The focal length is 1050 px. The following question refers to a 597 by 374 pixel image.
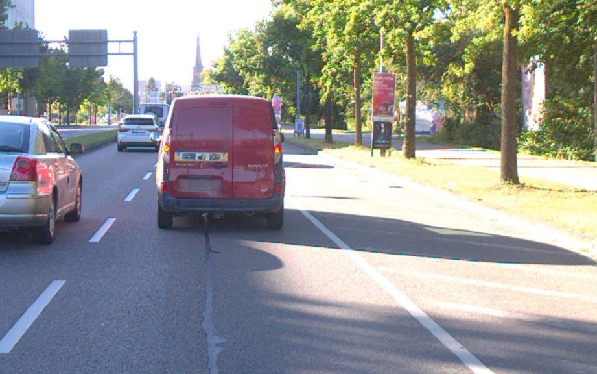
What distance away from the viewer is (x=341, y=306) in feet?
28.5

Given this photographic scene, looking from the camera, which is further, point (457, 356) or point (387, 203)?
point (387, 203)

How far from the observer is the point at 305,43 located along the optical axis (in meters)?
50.6

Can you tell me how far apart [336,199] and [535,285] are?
972cm

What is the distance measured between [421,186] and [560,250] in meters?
10.1

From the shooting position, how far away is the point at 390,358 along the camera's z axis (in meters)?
6.85

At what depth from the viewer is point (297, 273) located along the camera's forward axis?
34.1ft

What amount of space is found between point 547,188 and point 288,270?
11469mm

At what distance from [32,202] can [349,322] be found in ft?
14.7

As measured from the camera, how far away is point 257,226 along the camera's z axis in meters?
14.7

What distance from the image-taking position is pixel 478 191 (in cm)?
2026

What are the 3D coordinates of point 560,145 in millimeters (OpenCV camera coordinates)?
(9167, -1412, 37431)

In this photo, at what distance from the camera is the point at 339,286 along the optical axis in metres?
9.67

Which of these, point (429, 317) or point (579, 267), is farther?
point (579, 267)

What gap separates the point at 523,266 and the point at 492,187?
9693 millimetres

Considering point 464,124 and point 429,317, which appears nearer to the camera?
point 429,317

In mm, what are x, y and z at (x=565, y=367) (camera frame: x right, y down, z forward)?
(1665, 1066, 6765)

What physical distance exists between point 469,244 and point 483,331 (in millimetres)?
5478

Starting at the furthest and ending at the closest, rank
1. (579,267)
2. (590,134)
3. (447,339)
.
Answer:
(590,134)
(579,267)
(447,339)

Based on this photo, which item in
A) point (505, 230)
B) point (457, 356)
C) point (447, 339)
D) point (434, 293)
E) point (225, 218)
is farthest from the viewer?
point (505, 230)

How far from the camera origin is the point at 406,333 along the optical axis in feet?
25.4

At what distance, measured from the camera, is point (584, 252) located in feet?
41.5

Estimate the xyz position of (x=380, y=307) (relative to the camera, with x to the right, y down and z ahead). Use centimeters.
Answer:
(67, 94, 878)
